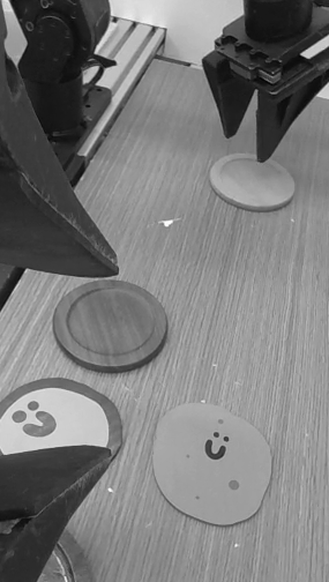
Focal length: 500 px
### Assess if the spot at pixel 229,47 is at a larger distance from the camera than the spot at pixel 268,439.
yes

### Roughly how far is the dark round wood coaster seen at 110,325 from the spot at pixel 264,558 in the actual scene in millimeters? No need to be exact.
about 201 mm

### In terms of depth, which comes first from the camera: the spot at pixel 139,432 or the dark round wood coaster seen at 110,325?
the spot at pixel 139,432

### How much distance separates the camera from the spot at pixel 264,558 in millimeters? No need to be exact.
about 286 mm

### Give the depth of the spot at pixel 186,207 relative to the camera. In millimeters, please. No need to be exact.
about 512 mm

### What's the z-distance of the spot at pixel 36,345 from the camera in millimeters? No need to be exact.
about 378 mm

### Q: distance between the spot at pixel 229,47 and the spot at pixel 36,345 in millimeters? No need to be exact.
about 311 mm

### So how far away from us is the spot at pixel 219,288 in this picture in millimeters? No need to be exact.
about 441 mm

